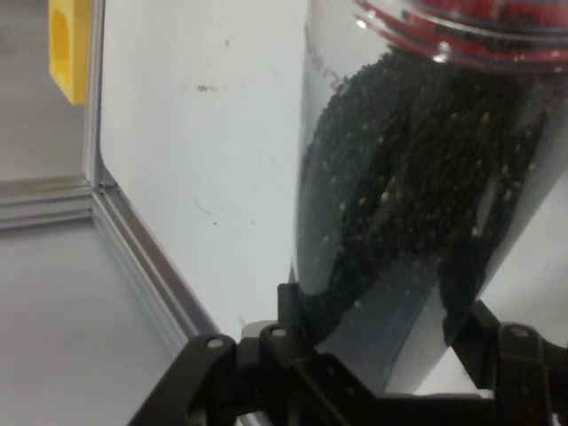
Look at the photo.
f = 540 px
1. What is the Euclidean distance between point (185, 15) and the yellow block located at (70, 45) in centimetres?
Approx. 43 centimetres
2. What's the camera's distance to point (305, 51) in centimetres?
Approx. 37 centimetres
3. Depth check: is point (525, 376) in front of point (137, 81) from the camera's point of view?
Yes
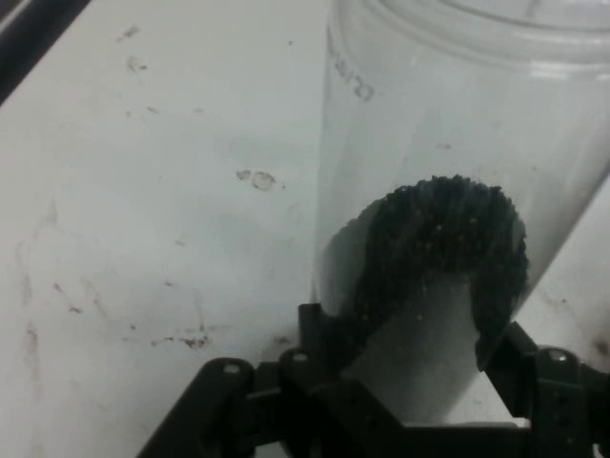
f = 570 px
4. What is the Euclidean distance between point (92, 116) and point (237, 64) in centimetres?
Approx. 9 centimetres
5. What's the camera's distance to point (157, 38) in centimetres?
Approx. 38 centimetres
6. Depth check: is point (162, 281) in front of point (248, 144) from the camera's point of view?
Yes
